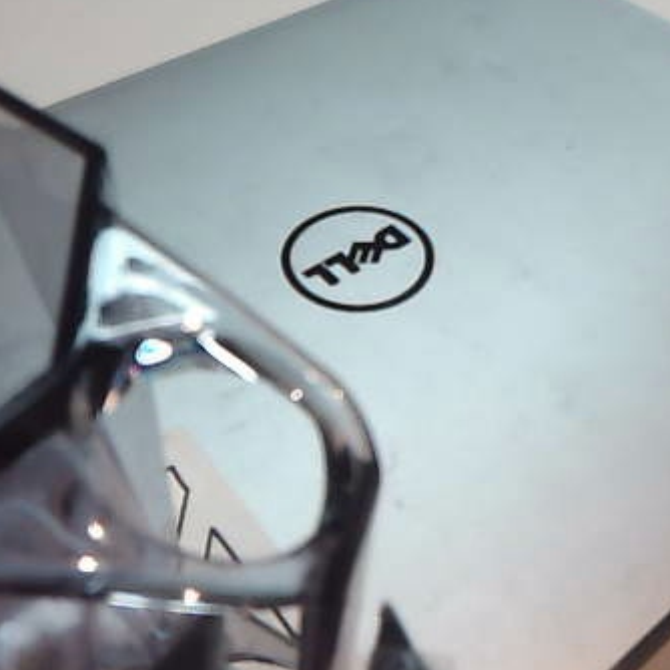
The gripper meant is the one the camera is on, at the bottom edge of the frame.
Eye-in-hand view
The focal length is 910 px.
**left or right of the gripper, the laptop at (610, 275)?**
right

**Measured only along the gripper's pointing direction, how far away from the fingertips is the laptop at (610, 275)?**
14.4 cm

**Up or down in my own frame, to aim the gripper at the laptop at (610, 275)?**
down

